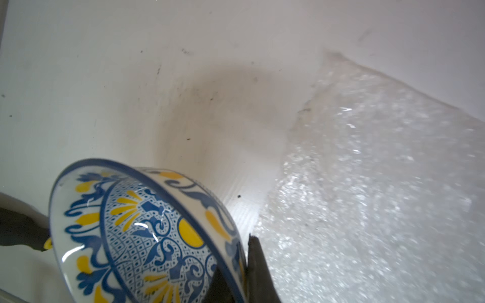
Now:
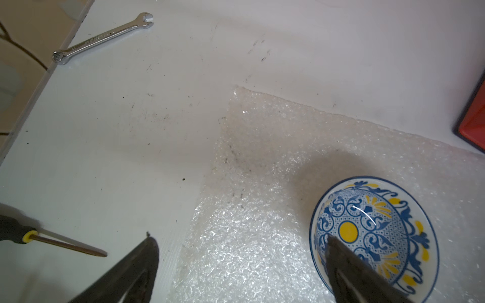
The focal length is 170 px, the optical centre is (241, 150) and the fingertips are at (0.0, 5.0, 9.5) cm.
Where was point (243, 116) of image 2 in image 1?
[338, 115]
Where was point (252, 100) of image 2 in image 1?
[362, 88]
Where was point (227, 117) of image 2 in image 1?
[313, 110]
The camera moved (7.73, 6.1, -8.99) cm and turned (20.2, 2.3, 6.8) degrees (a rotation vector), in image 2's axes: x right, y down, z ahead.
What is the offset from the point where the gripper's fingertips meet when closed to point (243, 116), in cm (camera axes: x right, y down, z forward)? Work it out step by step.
Same point in image 1: (338, 115)
Lens distortion: small
With the camera's turn undone = (338, 115) rotated by (-20.2, -2.3, -6.8) degrees = (326, 165)
Shift in x = 326 − 243 = 83 px
Pixels from centre = 326 − 241 = 85 px
Depth = (focal length × move right − pixels from centre × move ahead) / shift = (170 × 7.73 − 85 × (-8.99)) / 83 = (1314.1 − (-764.15)) / 83 = 2078.25 / 83 = 25.0 cm
Right of the camera ≈ 0.3 cm
Down from the camera ≈ -4.7 cm
Offset = (right, down, depth) − fingertips = (0.3, -4.7, 25.0) − (0.0, 5.0, 9.5) = (0.3, -9.7, 15.5) cm
Would the fingertips close on that exact spot? no
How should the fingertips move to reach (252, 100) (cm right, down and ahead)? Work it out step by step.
Same point in image 1: (362, 88)
Lens distortion: small
With the camera's turn undone = (362, 88) rotated by (-20.2, -2.3, -6.8) degrees = (340, 139)
Shift in x = 340 − 252 = 88 px
Pixels from centre = 340 − 241 = 99 px
Depth = (focal length × move right − pixels from centre × move ahead) / shift = (170 × 7.73 − 99 × (-8.99)) / 88 = (1314.1 − (-890.01)) / 88 = 2204.11 / 88 = 25.0 cm
Right of the camera ≈ 1.7 cm
Down from the camera ≈ -7.0 cm
Offset = (right, down, depth) − fingertips = (1.7, -7.0, 25.0) − (0.0, 5.0, 9.5) = (1.7, -12.0, 15.5) cm
Would the fingertips close on that exact spot? no
